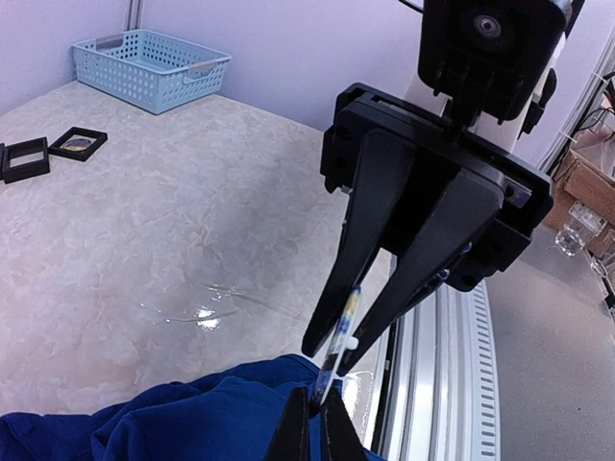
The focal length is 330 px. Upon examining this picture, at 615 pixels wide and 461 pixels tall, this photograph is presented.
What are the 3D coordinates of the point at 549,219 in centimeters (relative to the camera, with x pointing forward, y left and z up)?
(64.4, -56.4, 1.9)

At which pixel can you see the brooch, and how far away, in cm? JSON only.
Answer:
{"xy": [343, 322], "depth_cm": 9.3}

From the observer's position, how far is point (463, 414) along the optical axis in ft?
0.888

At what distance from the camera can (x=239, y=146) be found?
51.7 centimetres

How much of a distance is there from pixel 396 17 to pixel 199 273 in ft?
1.821

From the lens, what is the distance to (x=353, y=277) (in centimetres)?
10.2

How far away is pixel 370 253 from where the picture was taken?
4.06 inches

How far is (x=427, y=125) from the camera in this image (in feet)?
0.390

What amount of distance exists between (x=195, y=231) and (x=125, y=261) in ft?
0.283

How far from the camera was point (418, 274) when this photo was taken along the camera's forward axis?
0.097m

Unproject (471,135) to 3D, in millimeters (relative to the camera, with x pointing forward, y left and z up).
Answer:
(121, -66, 37)

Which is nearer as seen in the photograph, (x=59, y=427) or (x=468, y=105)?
(x=468, y=105)

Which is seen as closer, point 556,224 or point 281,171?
point 281,171

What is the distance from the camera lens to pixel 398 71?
1.947ft

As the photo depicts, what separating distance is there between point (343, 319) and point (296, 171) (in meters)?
0.428

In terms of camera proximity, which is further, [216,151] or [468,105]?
[216,151]

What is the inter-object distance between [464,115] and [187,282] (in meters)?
0.279

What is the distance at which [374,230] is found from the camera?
10.4 cm
